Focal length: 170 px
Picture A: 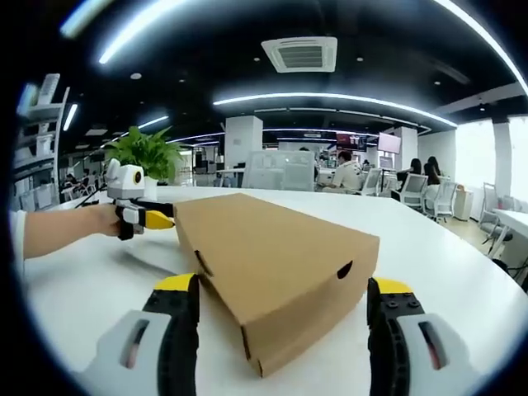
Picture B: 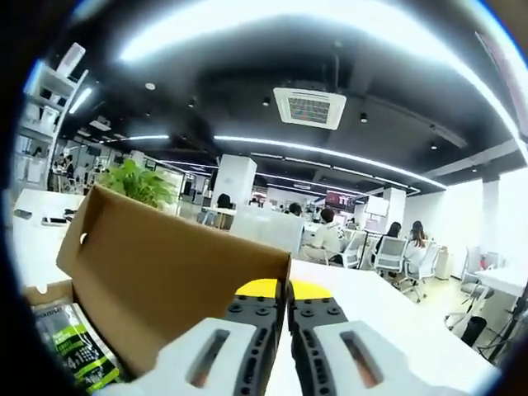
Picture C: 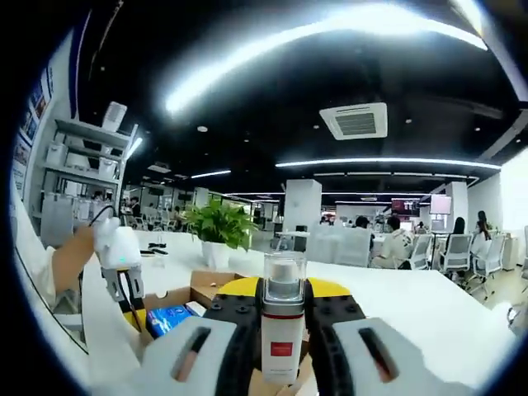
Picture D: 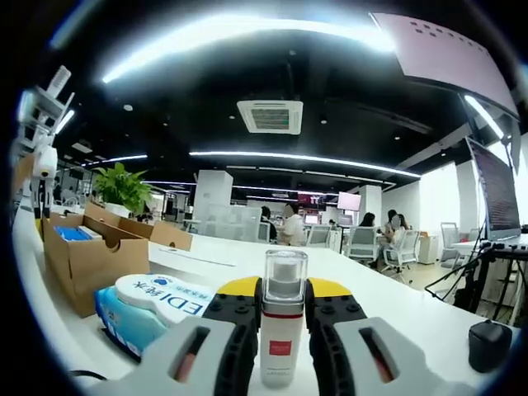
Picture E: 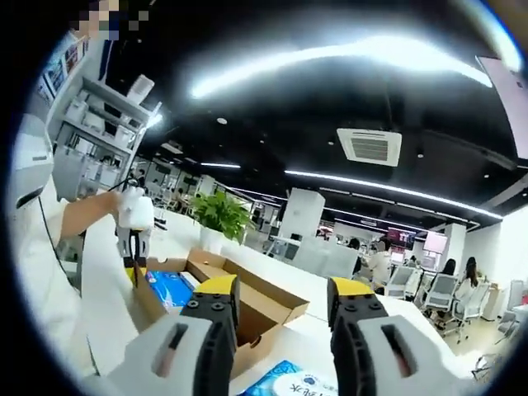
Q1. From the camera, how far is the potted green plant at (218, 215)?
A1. 2.7 feet

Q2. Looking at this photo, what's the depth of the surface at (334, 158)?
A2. 10.7 feet

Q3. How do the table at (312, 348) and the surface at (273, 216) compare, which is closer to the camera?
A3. the table at (312, 348)

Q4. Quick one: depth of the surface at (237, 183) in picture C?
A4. 16.6 feet

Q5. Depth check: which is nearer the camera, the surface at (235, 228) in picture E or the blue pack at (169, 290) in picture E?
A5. the blue pack at (169, 290) in picture E

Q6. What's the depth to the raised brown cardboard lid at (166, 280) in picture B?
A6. 0.4 feet

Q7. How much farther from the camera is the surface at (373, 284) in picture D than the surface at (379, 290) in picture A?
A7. 0.9 feet

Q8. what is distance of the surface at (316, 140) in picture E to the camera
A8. 9.7 feet

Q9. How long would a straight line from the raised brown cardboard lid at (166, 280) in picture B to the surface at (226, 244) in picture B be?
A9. 0.2 feet

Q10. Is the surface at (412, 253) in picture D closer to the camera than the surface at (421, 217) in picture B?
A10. yes

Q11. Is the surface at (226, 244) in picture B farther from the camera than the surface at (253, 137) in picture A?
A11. no

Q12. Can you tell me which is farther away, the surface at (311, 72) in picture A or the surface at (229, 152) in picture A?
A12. the surface at (229, 152) in picture A

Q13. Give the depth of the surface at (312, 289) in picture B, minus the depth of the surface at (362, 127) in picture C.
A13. -7.2 feet

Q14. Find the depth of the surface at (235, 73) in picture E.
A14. 6.0 feet

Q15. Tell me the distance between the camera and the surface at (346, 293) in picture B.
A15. 1.8 feet

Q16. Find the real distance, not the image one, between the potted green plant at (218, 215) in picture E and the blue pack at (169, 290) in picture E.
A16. 1.9 feet

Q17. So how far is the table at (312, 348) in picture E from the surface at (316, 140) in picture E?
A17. 10.1 feet

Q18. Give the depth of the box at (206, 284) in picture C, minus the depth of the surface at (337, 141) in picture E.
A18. -7.8 feet

